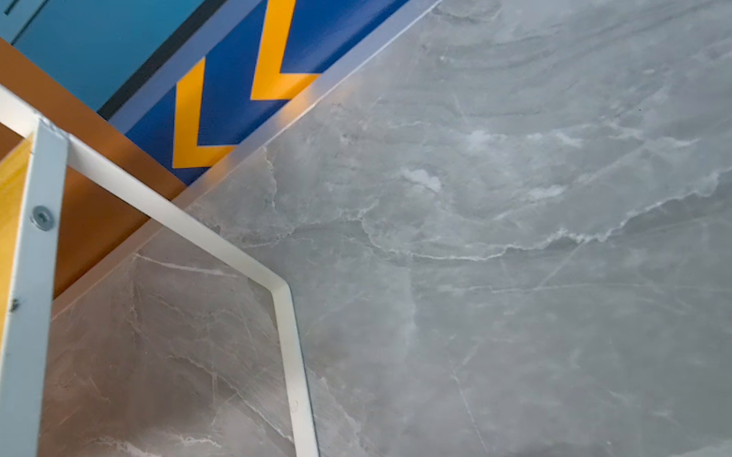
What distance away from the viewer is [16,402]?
8.8cm

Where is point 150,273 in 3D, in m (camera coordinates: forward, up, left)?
(0.323, -0.031, 0.165)

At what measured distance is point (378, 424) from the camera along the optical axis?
0.22 m

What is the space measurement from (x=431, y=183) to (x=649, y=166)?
0.283ft

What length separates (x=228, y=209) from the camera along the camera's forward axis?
317 millimetres

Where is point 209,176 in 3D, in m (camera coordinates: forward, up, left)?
(0.359, 0.040, 0.127)

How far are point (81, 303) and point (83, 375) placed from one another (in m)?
0.07

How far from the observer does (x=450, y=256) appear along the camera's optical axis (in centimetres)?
24.0

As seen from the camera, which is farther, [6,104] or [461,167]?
[461,167]

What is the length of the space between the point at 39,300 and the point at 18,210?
0.03m

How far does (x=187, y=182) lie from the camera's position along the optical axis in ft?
1.23

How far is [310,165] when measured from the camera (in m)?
0.30

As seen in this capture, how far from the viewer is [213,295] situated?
0.949ft

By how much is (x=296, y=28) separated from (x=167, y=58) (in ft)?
0.30

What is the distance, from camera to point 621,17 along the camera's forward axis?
0.859ft

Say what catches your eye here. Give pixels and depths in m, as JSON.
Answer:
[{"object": "veined grey tabletop", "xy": [633, 208], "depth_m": 0.221}]

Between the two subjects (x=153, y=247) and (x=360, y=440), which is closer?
(x=360, y=440)
